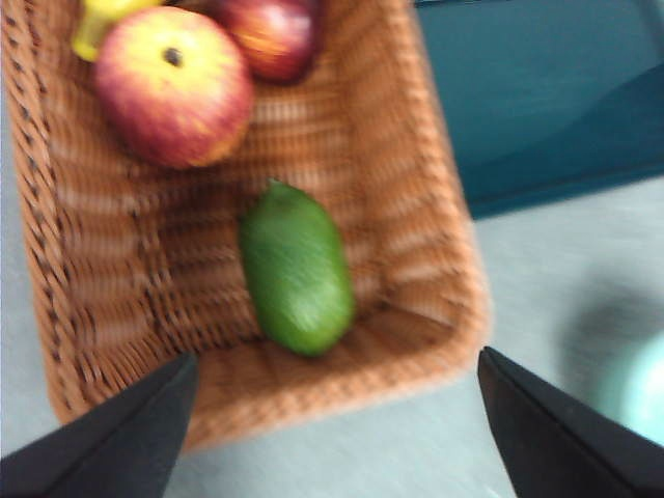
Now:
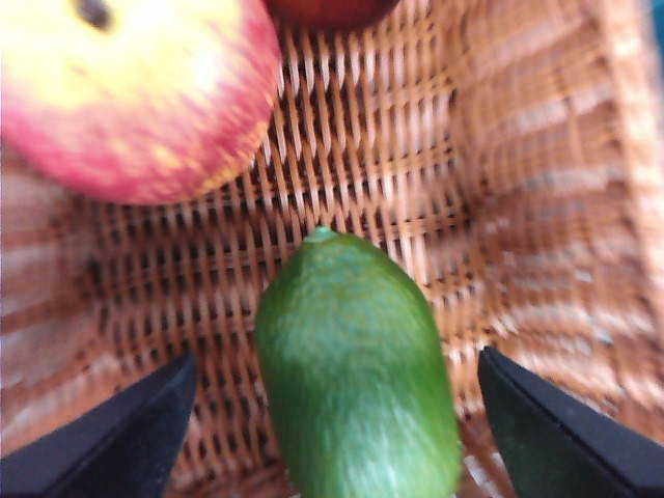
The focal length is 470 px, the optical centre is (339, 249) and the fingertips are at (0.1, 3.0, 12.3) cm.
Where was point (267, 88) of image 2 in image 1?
[249, 103]
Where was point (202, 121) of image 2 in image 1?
[220, 112]
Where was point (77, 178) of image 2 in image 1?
[155, 137]
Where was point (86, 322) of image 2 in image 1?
[130, 246]
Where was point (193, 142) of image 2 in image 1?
[215, 122]
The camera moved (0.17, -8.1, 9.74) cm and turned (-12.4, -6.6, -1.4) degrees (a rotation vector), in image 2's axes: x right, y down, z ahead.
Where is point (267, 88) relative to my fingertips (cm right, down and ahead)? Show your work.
Same point in image 1: (249, 103)
Lens distortion: small
With the camera's turn undone = (249, 103) rotated by (12.4, 6.6, 1.4) degrees = (303, -17)
Shift in y = -17 - 88 = -105 px
Pixels from centre = -17 - 249 = -266 px
Depth = (focal length * move down - pixels from centre * move ahead) / shift = (470 * (-8.1) - (-266) * 9.74) / (-105) = (-3807 - (-2590.84)) / (-105) = -1216.16 / (-105) = 11.6 cm
Right of the camera = (x - centre x) * depth / focal length = (267 - 339) * 11.6 / 470 = -1.8 cm
Down from the camera = (y - centre y) * depth / focal length = (88 - 249) * 11.6 / 470 = -4.0 cm
From the fingertips = (right, down, depth) - fingertips = (-1.8, -4.0, 11.6) - (0.1, 3.0, 12.3) = (-1.9, -7.0, -0.7) cm
Would the fingertips close on that exact spot? no
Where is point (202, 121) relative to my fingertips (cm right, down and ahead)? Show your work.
Same point in image 1: (220, 112)
Lens distortion: small
With the camera's turn undone = (220, 112) rotated by (12.4, 6.6, 1.4) degrees = (273, -6)
Shift in y = -6 - 121 = -127 px
Pixels from centre = -6 - 249 = -255 px
Depth = (focal length * move down - pixels from centre * move ahead) / shift = (470 * (-8.1) - (-255) * 9.74) / (-127) = (-3807 - (-2483.7)) / (-127) = -1323.3 / (-127) = 10.4 cm
Right of the camera = (x - centre x) * depth / focal length = (202 - 339) * 10.4 / 470 = -3.0 cm
Down from the camera = (y - centre y) * depth / focal length = (121 - 249) * 10.4 / 470 = -2.8 cm
From the fingertips = (right, down, depth) - fingertips = (-3.0, -2.8, 10.4) - (0.1, 3.0, 12.3) = (-3.1, -5.8, -1.9) cm
Would the fingertips close on that exact spot? no
